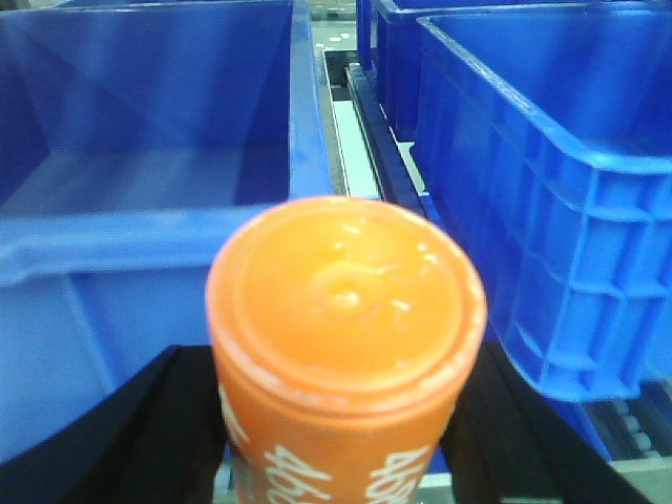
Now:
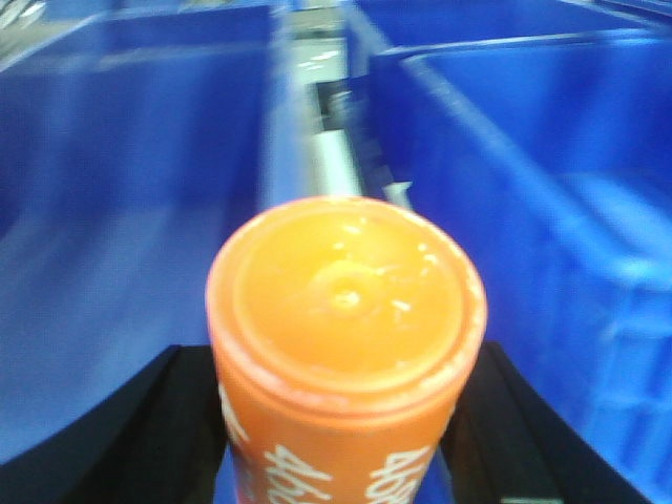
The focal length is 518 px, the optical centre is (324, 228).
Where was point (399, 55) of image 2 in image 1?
[410, 14]
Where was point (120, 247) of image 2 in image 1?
[142, 184]
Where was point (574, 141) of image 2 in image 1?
[574, 108]
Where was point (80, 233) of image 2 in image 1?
[104, 171]
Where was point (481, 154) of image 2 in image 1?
[483, 90]
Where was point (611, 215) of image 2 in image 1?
hidden
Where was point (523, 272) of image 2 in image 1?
[514, 188]
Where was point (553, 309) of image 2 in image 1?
[538, 212]
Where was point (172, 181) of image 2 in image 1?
[192, 127]
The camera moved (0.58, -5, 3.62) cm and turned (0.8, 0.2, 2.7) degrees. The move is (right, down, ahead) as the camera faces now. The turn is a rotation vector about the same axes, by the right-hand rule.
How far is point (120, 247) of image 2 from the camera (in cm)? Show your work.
In image 1: (142, 184)
Lens distortion: small
With the camera's turn undone = (142, 184) rotated by (-0.8, -0.2, -2.7) degrees = (138, 200)
Shift in y = 200 - 247 = -47 px
Pixels from centre = 200 - 228 = -28 px
Depth = (focal length * move down - pixels from centre * move ahead) / shift = (518 * (-5) - (-28) * 3.62) / (-47) = (-2590 - (-101.36)) / (-47) = -2488.64 / (-47) = 52.9 cm
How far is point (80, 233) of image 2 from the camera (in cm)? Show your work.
In image 1: (104, 171)
Lens distortion: small
With the camera's turn undone = (104, 171) rotated by (-0.8, -0.2, -2.7) degrees = (100, 189)
Shift in y = 189 - 233 = -44 px
Pixels from centre = 189 - 228 = -39 px
Depth = (focal length * move down - pixels from centre * move ahead) / shift = (518 * (-5) - (-39) * 3.62) / (-44) = (-2590 - (-141.18)) / (-44) = -2448.82 / (-44) = 55.7 cm
